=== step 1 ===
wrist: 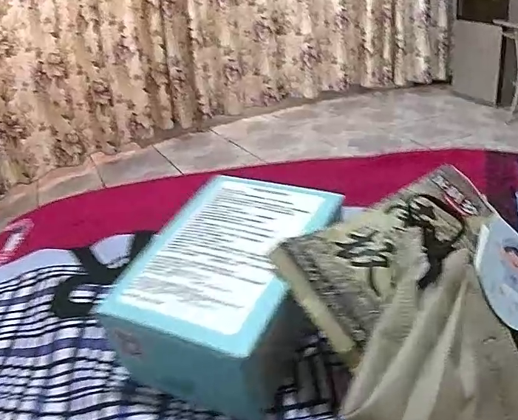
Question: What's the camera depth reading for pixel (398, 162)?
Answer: 12.2 inches.

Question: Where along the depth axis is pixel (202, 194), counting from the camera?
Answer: 9.0 inches.

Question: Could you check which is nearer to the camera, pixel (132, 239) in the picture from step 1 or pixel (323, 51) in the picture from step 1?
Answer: Pixel (132, 239) in the picture from step 1.

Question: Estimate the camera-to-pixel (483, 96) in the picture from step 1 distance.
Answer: 95.4 inches.

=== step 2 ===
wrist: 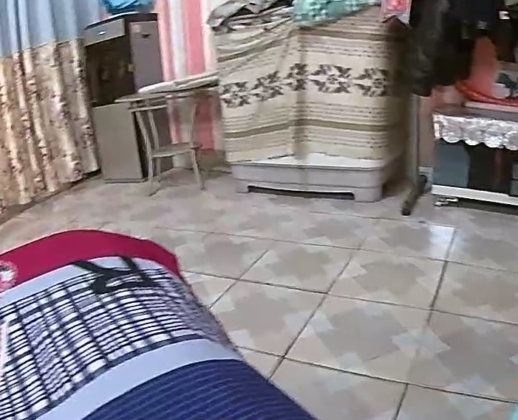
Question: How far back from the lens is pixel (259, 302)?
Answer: 50.5 inches.

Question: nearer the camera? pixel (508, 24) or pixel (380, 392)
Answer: Pixel (380, 392).

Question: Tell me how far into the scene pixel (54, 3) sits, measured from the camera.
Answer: 96.9 inches.

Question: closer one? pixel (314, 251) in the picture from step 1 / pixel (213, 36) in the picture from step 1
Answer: Pixel (314, 251) in the picture from step 1.

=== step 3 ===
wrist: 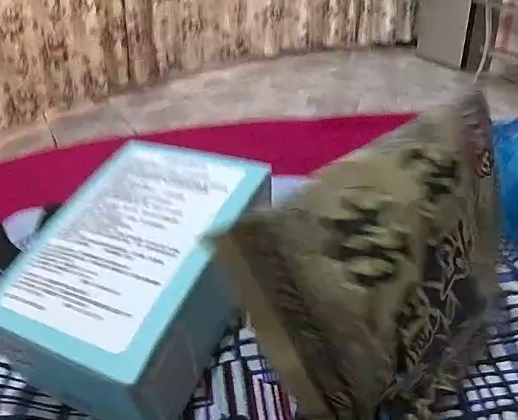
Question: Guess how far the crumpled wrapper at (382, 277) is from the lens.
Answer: 4.0 inches.

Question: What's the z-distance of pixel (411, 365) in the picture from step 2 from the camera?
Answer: 37.2 inches.

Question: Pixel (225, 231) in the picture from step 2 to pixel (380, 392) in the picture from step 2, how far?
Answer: 41.3 inches.

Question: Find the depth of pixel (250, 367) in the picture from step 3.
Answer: 6.2 inches.

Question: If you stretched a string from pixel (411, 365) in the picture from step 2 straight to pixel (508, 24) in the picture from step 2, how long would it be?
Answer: 53.0 inches.

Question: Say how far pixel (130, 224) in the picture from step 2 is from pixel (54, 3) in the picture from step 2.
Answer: 63.9 inches.

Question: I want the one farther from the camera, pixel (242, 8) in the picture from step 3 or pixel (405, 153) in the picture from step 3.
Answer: Pixel (242, 8) in the picture from step 3.

